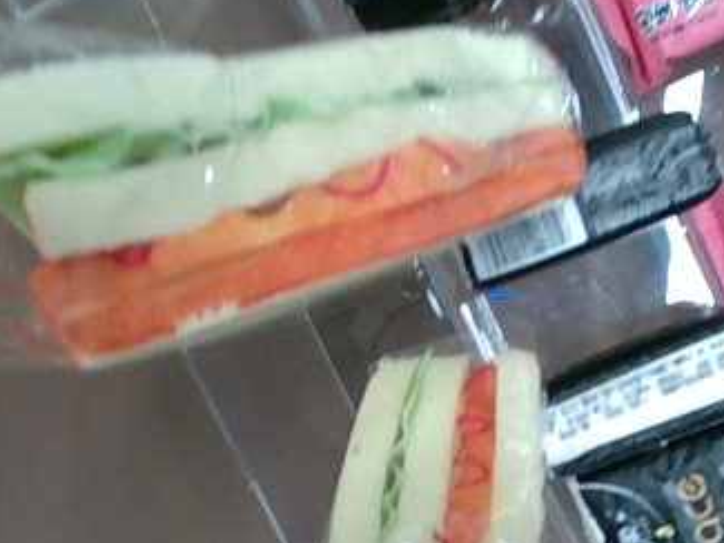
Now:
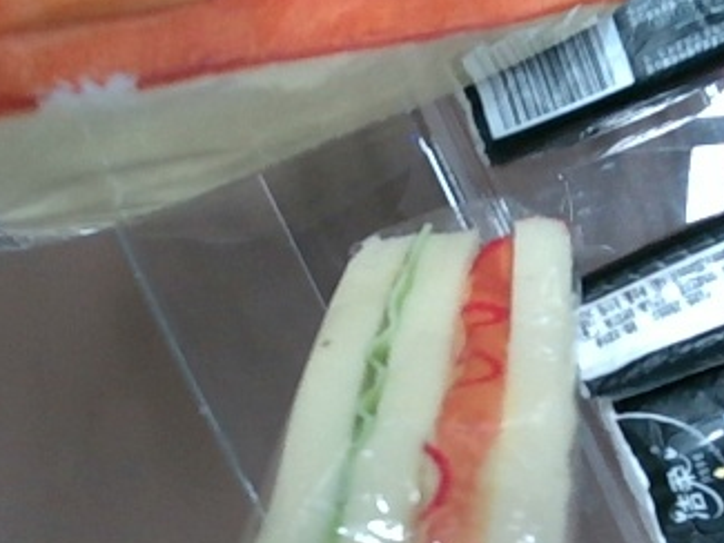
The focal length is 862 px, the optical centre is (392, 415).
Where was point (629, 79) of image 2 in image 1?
[583, 236]
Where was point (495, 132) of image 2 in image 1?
[480, 275]
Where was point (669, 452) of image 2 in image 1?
[620, 516]
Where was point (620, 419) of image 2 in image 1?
[581, 489]
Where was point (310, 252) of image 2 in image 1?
[322, 324]
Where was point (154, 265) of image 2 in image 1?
hidden
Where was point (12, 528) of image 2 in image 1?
out of view
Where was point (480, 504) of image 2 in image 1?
out of view
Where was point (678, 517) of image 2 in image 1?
out of view
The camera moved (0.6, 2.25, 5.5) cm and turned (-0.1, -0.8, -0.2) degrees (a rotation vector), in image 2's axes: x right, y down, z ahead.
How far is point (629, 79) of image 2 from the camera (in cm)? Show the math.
Same point in image 1: (583, 236)
Lens distortion: small
Without the rotation = (583, 236) rotated by (0.1, 0.8, 0.2) degrees = (596, 235)
Disparity in y = 235 - 79 = 156 px
Pixels from centre = 235 - 415 = -180 px
Depth = (focal length × move down - pixels from centre × move ahead) / disparity = (862 × 2.25 - (-180) × 5.5) / 156 = (1939.5 - (-990)) / 156 = 2929.5 / 156 = 18.8 cm
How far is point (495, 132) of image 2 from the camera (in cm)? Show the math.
Same point in image 1: (480, 275)
Lens distortion: small
Without the rotation = (480, 275) rotated by (0.1, 0.8, 0.2) degrees = (493, 274)
Disparity in y = 274 - 132 = 142 px
Pixels from centre = 274 - 415 = -141 px
Depth = (focal length × move down - pixels from centre × move ahead) / disparity = (862 × 2.25 - (-141) × 5.5) / 142 = (1939.5 - (-775.5)) / 142 = 2715 / 142 = 19.1 cm
